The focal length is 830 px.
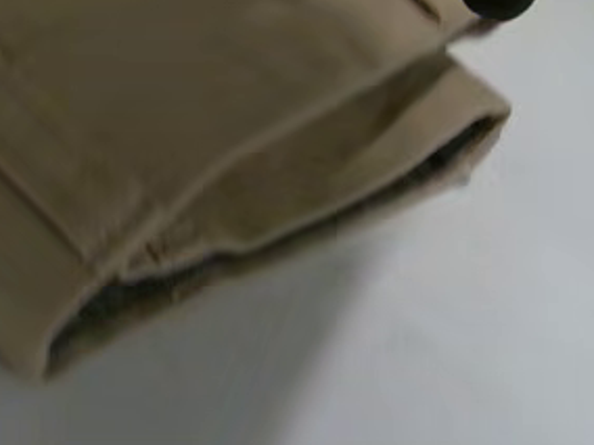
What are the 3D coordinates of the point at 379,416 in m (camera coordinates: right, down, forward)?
(0.016, 0.039, 0.177)

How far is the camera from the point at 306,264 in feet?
0.642

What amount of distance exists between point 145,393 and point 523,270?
0.430 feet

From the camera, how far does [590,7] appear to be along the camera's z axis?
474 millimetres

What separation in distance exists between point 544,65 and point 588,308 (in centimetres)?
15.2

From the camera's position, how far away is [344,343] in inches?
7.31

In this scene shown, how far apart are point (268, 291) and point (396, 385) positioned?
0.034 metres

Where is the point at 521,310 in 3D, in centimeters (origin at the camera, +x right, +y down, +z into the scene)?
(5.8, 2.2, 23.0)

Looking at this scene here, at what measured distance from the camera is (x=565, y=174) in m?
0.301

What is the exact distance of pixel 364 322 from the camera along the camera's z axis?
0.637 ft

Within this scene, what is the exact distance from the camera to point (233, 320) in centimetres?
17.3

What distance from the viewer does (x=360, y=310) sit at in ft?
0.643

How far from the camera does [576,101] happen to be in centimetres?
35.5

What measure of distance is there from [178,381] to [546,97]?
9.32 inches
